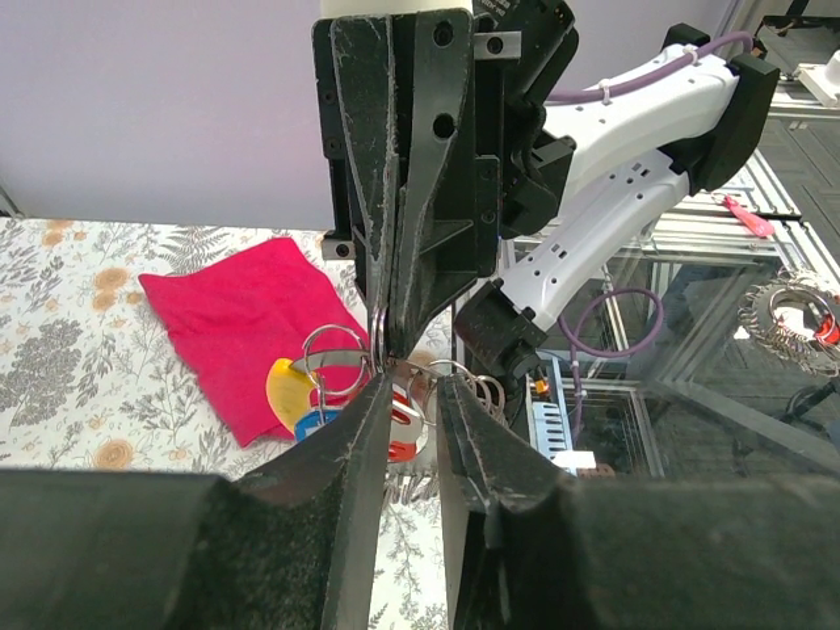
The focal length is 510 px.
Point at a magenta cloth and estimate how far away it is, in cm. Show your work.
Location: (236, 315)
Opposite edges: (193, 371), (330, 281)
Size in the image = √((330 − 193)² + (371 − 281)²) = 164 px
Physical size ≈ 20.8 cm
Depth = focal length × physical size ÷ size in the image = 510 × 20.8 ÷ 164 = 64.7 cm
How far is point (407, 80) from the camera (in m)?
0.178
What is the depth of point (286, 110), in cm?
69.4
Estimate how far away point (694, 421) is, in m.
0.606
